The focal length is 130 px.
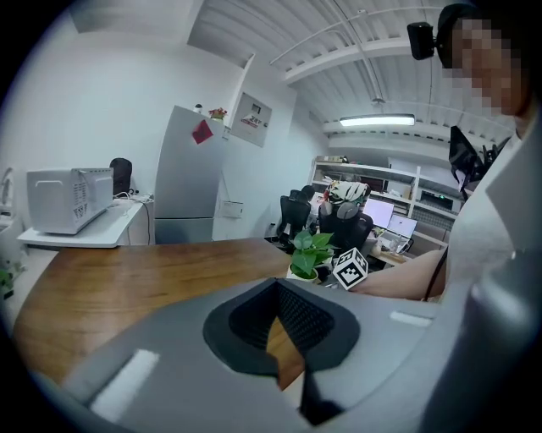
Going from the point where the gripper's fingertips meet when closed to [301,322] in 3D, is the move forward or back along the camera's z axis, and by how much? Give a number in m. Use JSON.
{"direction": "back", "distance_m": 0.039}

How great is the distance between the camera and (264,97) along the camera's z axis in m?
1.35

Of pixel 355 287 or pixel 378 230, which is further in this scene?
pixel 378 230

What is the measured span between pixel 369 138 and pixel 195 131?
129.32 inches

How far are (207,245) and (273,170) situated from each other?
156.7 cm

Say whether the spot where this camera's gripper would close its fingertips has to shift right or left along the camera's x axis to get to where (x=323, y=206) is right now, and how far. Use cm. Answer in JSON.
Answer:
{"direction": "right", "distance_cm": 37.3}

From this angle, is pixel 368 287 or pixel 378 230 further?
pixel 378 230

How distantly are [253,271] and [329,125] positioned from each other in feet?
10.93

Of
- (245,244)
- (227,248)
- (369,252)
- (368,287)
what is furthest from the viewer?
(369,252)

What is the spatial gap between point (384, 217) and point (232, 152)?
83.24 inches

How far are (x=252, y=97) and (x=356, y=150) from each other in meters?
2.58

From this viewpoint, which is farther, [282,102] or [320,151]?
[320,151]

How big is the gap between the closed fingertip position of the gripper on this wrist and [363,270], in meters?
0.28

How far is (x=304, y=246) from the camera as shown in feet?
1.23

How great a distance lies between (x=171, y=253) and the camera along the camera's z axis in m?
0.41

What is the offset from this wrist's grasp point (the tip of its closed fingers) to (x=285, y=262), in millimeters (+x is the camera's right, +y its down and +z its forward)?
(44, 164, 471)

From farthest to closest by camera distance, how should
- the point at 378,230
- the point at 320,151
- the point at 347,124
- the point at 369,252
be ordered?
the point at 320,151, the point at 347,124, the point at 378,230, the point at 369,252

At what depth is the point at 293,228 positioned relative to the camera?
1762 millimetres

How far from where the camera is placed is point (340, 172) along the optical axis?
8.835 ft

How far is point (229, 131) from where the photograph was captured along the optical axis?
0.98m

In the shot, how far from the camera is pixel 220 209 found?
4.845 ft

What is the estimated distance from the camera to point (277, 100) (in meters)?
1.48

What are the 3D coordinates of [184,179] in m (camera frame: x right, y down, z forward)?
(-0.687, -0.280, 0.838)

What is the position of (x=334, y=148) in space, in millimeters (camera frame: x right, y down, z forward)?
(1506, -1735, 2875)

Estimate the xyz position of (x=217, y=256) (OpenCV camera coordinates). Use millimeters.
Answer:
(-238, 167, 492)

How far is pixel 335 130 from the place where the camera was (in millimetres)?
2477

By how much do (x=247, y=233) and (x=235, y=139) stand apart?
4.191 ft
